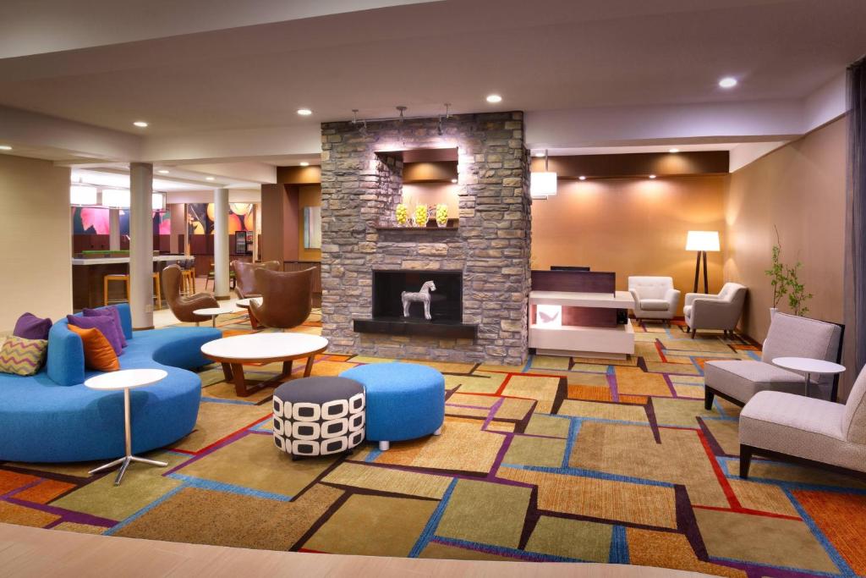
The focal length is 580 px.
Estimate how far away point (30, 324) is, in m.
4.211
